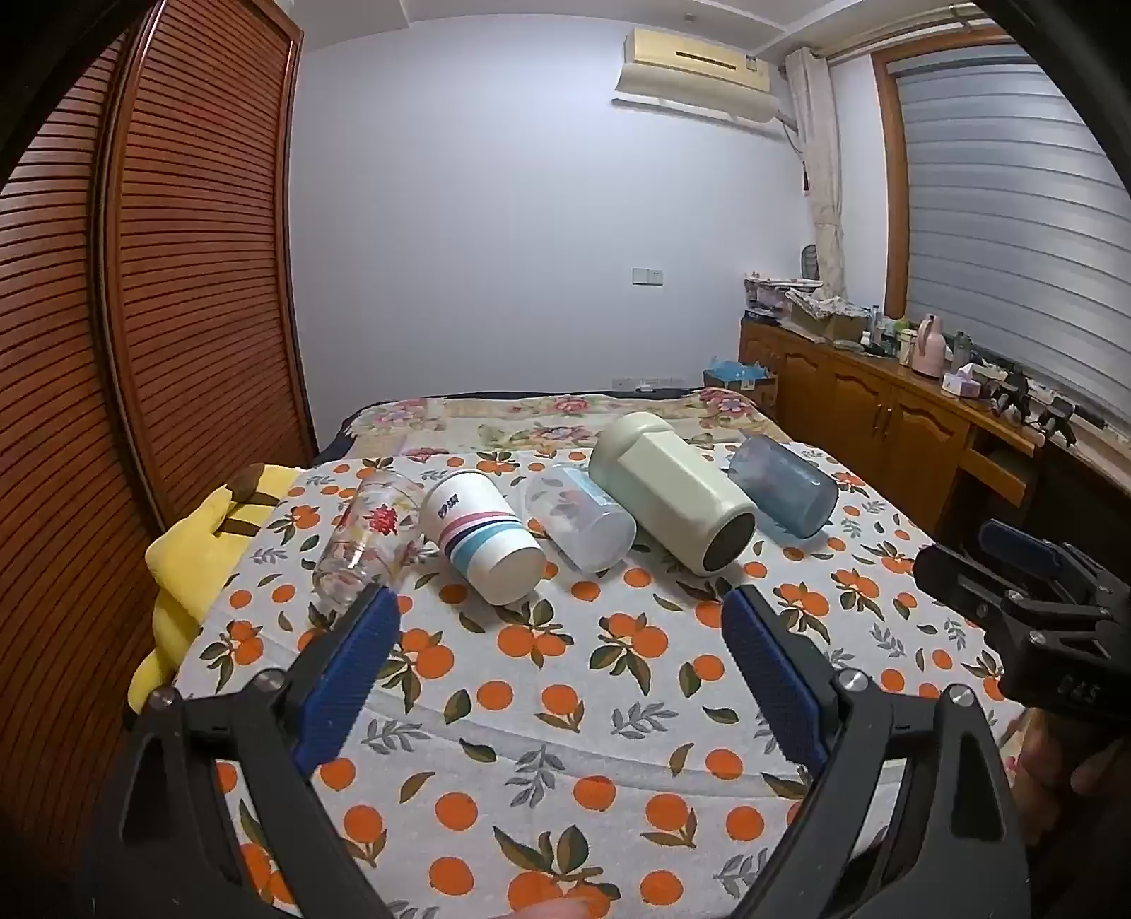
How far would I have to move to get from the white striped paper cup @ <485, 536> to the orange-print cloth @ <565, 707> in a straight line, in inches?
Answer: 4.6
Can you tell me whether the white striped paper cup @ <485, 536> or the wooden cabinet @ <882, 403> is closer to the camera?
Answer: white striped paper cup
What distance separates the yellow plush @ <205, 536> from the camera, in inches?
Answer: 16.5
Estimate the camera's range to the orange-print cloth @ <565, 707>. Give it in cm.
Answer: 21.4
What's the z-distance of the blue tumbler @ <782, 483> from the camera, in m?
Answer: 0.354
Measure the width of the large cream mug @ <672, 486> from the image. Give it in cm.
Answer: 7.2
